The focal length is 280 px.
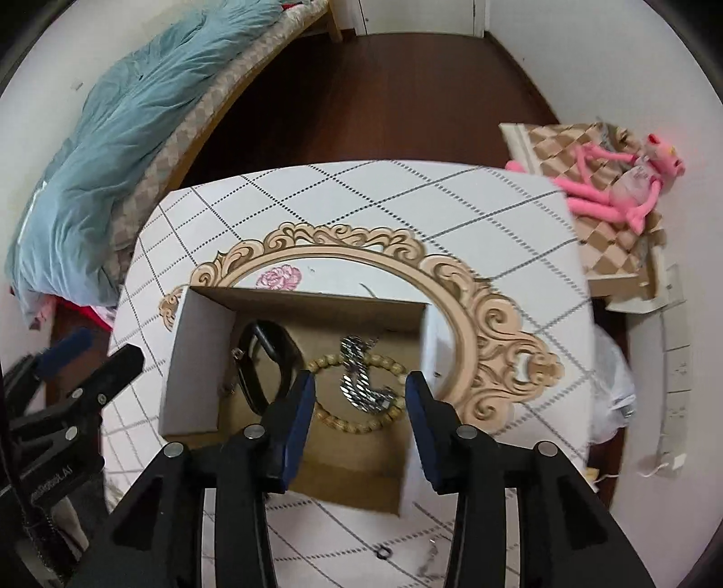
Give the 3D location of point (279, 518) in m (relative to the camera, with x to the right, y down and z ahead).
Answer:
(-0.070, 0.184, 0.185)

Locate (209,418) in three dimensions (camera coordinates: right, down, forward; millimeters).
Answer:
(-133, 98, 207)

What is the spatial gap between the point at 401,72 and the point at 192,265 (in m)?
1.43

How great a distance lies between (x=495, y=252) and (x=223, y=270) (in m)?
0.27

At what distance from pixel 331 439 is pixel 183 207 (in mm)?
353

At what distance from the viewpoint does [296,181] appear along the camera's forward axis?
285 mm

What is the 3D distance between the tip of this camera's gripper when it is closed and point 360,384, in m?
0.08

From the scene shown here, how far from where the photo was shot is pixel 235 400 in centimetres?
22.2

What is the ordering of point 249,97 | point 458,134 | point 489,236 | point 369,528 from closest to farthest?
point 369,528
point 489,236
point 458,134
point 249,97

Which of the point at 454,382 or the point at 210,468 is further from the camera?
the point at 454,382

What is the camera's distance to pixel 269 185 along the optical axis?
0.29m

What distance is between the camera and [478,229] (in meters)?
0.23

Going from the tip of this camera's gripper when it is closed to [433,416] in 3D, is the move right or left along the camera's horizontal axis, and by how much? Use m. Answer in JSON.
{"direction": "right", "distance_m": 0.024}

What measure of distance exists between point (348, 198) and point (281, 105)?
1.26m

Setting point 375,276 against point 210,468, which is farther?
point 375,276

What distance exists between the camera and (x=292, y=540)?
0.580 feet

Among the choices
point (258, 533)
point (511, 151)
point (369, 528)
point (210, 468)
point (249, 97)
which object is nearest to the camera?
point (258, 533)

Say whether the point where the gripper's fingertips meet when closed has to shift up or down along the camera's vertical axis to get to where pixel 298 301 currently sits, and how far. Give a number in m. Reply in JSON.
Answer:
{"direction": "up", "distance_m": 0.040}

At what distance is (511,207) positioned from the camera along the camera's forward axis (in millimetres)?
231

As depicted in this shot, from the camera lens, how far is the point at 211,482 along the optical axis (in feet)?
0.21

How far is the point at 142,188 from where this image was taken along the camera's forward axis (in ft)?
1.28

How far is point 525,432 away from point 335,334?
0.17m

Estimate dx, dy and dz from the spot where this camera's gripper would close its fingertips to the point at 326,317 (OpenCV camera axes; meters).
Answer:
(-0.026, -0.029, 0.077)

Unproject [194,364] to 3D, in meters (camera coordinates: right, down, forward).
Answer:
(-0.132, 0.046, 0.192)

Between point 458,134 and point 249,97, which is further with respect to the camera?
point 249,97

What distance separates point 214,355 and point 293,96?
55.88 inches

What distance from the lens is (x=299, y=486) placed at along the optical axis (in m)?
0.14
